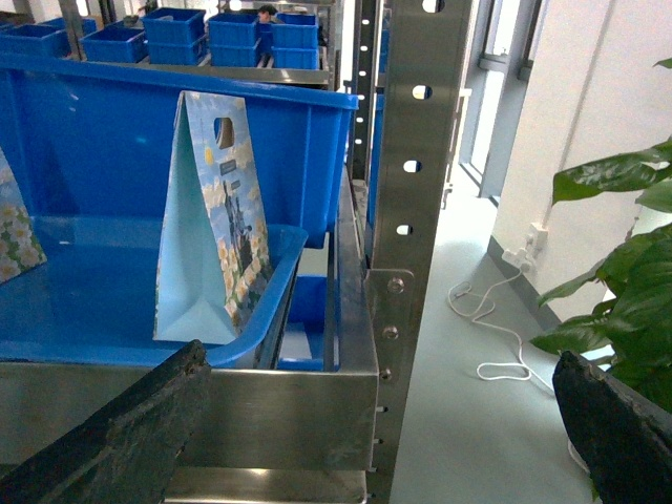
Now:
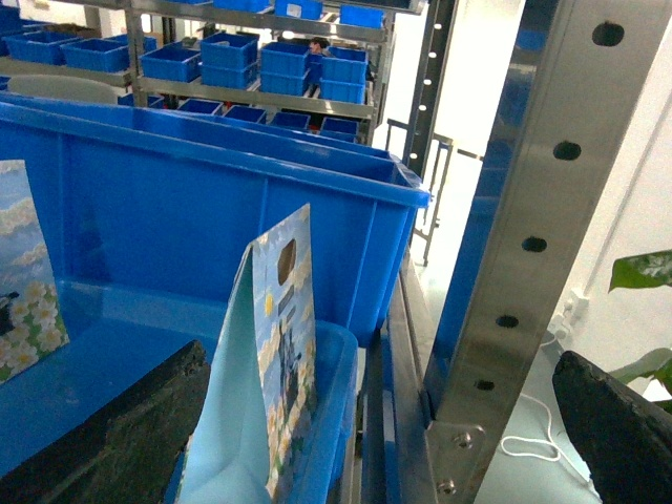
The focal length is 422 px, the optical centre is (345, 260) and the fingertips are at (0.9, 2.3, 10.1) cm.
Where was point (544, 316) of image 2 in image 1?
[442, 158]
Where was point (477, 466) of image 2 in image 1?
[411, 308]
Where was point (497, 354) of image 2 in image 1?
[410, 198]
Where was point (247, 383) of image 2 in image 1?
[200, 228]
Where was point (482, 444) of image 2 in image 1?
[413, 287]
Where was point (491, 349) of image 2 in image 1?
[405, 194]
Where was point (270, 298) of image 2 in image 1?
[209, 151]
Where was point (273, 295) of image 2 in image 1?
[213, 151]
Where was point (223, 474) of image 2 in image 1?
[191, 310]
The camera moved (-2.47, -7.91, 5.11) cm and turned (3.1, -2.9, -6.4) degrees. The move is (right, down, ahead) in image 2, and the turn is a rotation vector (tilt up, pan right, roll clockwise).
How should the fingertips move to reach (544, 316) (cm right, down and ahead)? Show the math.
In image 1: (442, 158)
Lens distortion: small
With the camera's turn undone = (442, 158) rotated by (-3.1, 2.9, 6.4) degrees = (473, 193)
Parallax in y = 193 − 316 = -123 px
Pixels from centre = 193 − 260 = -67 px
Depth = (focal length × move down − pixels from centre × move ahead) / parallax = (422 × (-7.91) − (-67) × 5.11) / (-123) = (-3338.02 − (-342.37)) / (-123) = -2995.65 / (-123) = 24.4 cm
Right of the camera = (x − centre x) × depth / focal length = (544 − 345) × 24.4 / 422 = 11.5 cm
Down from the camera = (y − centre y) × depth / focal length = (316 − 260) × 24.4 / 422 = 3.2 cm
From the fingertips = (right, down, depth) − fingertips = (11.5, 3.2, 24.4) − (0.9, 2.3, 10.1) = (10.6, 0.9, 14.3) cm
Between the fingers? no
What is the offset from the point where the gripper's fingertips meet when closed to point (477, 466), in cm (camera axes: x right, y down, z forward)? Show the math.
In image 1: (411, 308)
Lens distortion: small
With the camera's turn undone = (411, 308) rotated by (-3.1, 2.9, 6.4) degrees = (426, 340)
Parallax in y = 340 − 466 = -126 px
Pixels from centre = 340 − 260 = 80 px
Depth = (focal length × move down − pixels from centre × move ahead) / parallax = (422 × (-7.91) − 80 × 5.11) / (-126) = (-3338.02 − 408.8) / (-126) = -3746.82 / (-126) = 29.7 cm
Right of the camera ≈ 9.3 cm
Down from the camera ≈ 14.7 cm
From the fingertips = (right, down, depth) − fingertips = (9.3, 14.7, 29.7) − (0.9, 2.3, 10.1) = (8.4, 12.4, 19.6) cm
Between the fingers? no
